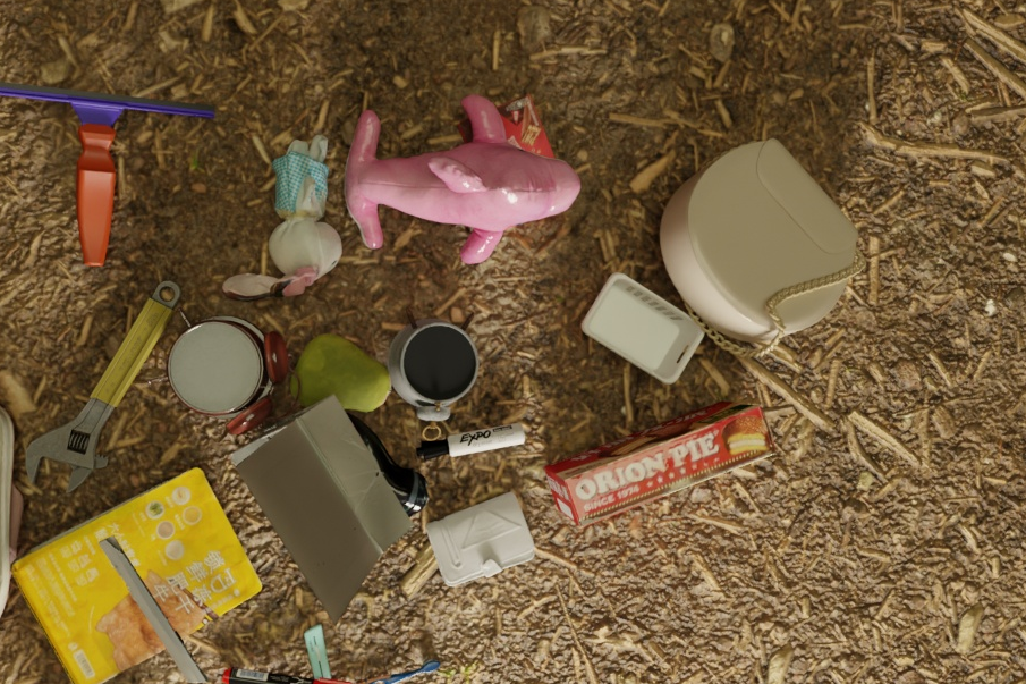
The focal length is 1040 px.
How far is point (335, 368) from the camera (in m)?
1.144
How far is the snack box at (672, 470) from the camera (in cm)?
118.1
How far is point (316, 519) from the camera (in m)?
0.943
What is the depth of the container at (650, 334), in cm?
120.4
